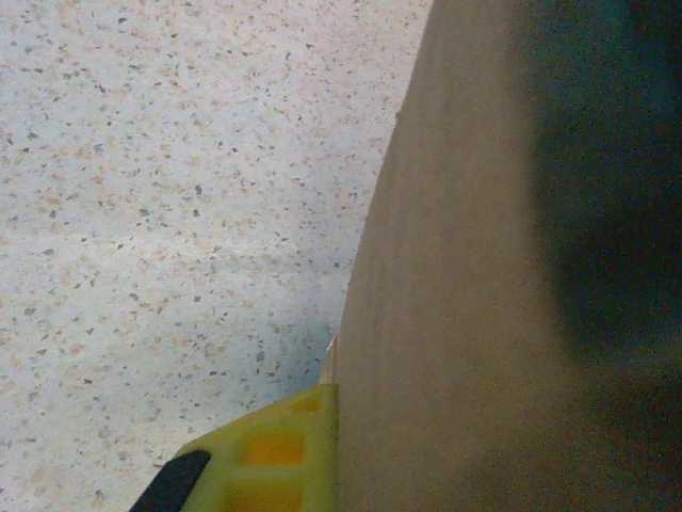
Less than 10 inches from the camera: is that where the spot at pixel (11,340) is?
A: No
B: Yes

B

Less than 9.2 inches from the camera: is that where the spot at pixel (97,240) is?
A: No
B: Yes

B

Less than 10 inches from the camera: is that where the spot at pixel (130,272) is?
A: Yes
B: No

A

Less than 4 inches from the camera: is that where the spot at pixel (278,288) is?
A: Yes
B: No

B

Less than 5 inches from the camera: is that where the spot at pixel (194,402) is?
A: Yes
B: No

B

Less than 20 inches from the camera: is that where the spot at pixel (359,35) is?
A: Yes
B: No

A

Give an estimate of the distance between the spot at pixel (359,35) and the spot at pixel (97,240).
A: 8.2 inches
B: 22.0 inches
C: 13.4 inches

A

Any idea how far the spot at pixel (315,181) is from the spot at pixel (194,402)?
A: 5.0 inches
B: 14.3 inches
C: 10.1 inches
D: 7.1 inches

A

